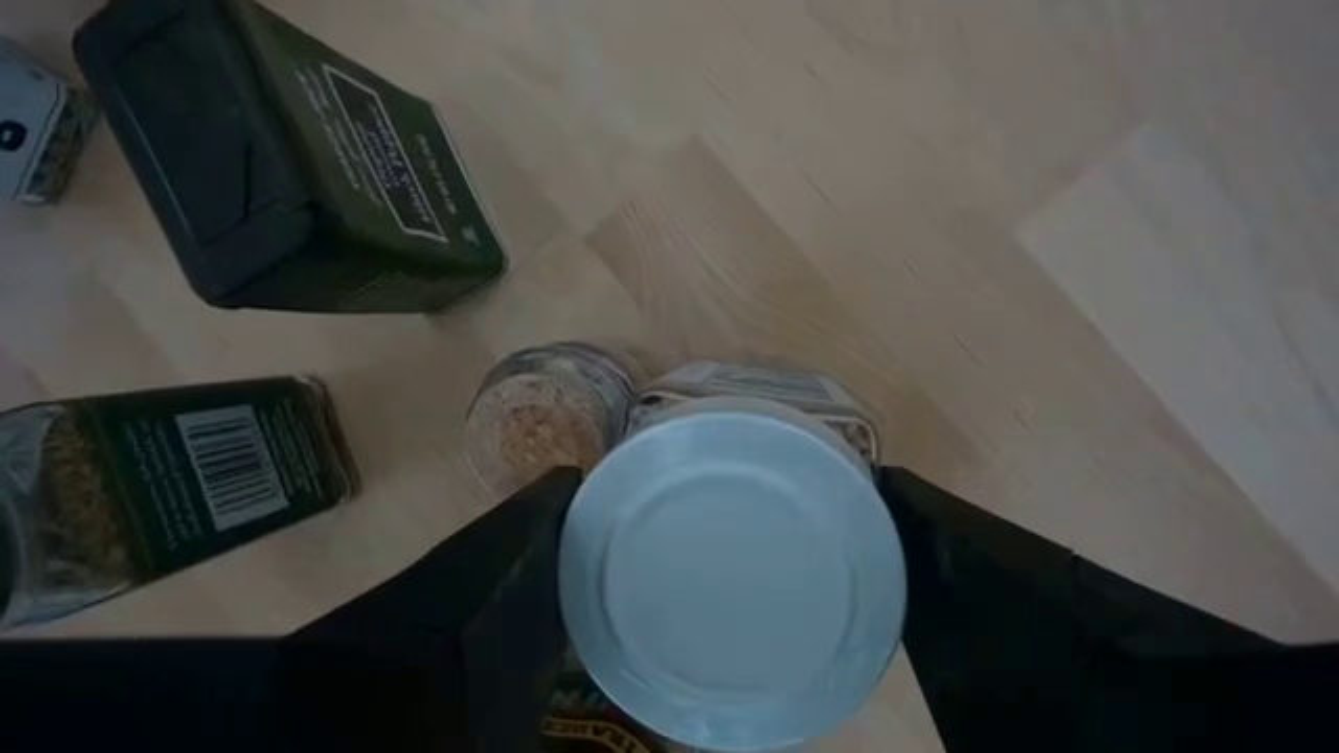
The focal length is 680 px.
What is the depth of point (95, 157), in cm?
21.5
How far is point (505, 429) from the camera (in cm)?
14.3
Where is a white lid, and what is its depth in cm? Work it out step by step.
Pixel: (733, 578)
Edge pixels: (570, 629), (895, 532)
Size in pixels = sqrt((895 - 570)**2 + (629 - 532)**2) = 339 px
Physical size ~ 4.4 cm
Distance = focal length * physical size / size in pixels = 680 * 4.4 / 339 = 8.8 cm
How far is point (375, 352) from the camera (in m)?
0.204
